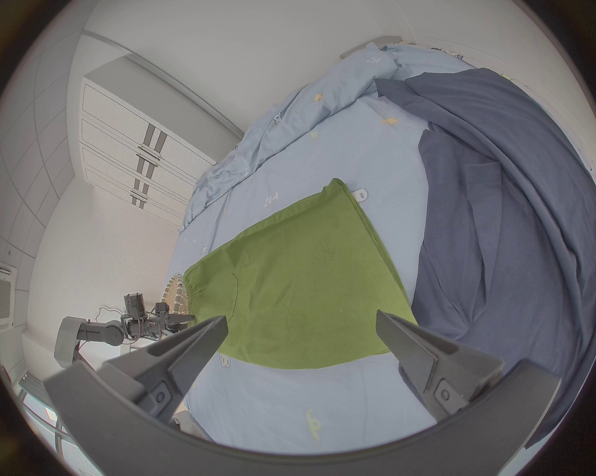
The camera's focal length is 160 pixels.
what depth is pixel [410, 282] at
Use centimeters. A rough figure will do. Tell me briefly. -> Looking through the camera, pixel [410, 282] is about 16 cm away.
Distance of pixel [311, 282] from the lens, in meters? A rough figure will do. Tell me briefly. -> The camera sees pixel [311, 282] at a depth of 0.24 m.
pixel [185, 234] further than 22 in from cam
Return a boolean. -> true
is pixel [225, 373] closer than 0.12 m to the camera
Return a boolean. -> false
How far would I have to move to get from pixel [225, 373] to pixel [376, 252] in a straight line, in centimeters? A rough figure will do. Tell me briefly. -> A straight line from pixel [225, 373] to pixel [376, 252] would be 40 cm long.
